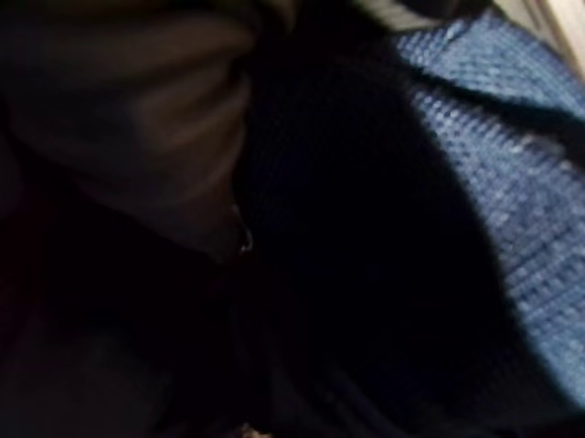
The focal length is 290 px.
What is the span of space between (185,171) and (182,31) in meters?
0.029

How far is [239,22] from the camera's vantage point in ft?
0.186

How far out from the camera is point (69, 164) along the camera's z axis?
73 millimetres

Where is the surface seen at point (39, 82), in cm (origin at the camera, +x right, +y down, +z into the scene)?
(-4.8, -3.0, 5.8)

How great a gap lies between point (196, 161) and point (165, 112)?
0.013m

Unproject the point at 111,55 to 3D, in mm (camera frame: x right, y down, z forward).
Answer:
(-30, -32, 51)

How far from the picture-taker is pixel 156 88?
5.8cm

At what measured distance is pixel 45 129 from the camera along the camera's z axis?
6.8cm

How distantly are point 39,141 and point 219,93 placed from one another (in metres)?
0.046

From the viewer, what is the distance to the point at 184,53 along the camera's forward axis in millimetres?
55

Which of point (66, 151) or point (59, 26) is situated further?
point (66, 151)

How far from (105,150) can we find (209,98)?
28 millimetres

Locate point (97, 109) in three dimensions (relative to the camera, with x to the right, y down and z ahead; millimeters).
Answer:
(-38, -26, 60)

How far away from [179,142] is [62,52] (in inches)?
0.99

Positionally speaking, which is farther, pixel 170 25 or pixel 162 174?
pixel 162 174

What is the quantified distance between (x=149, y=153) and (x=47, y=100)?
0.023 meters

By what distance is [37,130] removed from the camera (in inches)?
2.69

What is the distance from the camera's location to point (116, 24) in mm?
49

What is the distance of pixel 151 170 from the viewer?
70mm

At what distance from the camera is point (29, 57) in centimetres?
5.5
